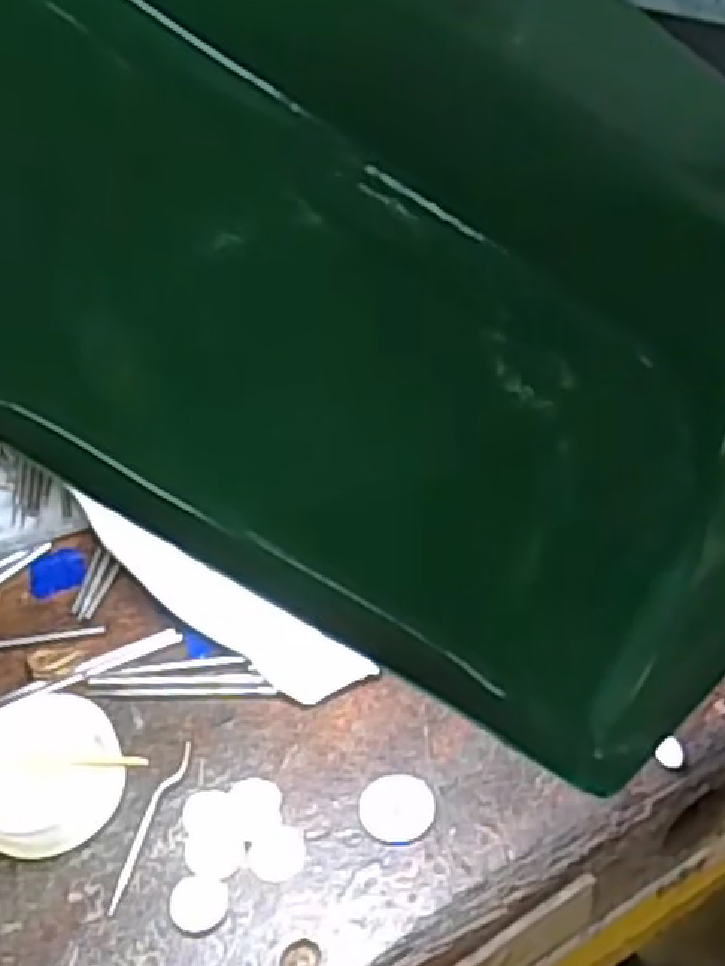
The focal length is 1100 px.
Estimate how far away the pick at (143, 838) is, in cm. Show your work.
Opposite edges: (192, 743), (107, 911)
Actual span ≈ 3.9 cm
Span in pixels = √((192 - 107)² + (911 - 743)²) = 188 px
Depth = focal length · actual span / span in pixels = 1100 · 3.9 / 188 = 22.8 cm
